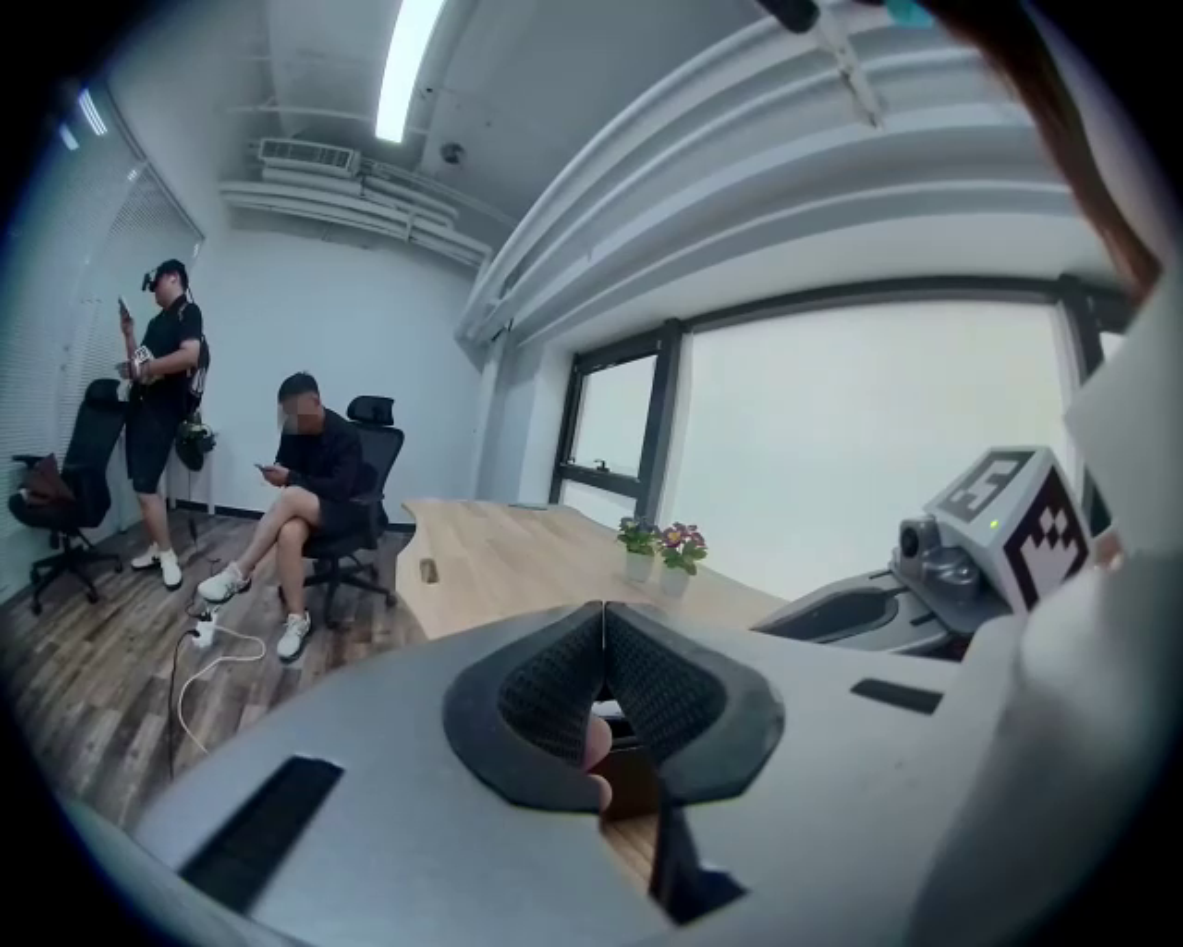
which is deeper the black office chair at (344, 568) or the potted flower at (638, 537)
The black office chair
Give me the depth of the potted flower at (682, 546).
54.7 cm
